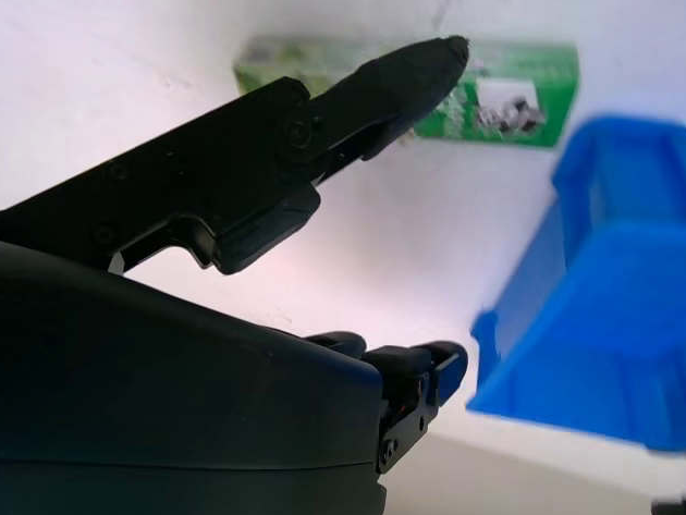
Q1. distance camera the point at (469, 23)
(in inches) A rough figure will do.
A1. approx. 7 inches

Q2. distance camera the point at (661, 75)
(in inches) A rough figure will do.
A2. approx. 7 inches

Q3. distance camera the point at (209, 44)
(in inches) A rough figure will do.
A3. approx. 9 inches

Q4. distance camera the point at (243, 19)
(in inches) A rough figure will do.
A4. approx. 8 inches

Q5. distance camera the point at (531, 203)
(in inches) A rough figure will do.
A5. approx. 10 inches

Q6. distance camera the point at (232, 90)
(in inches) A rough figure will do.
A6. approx. 9 inches

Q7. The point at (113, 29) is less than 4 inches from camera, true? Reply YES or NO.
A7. NO

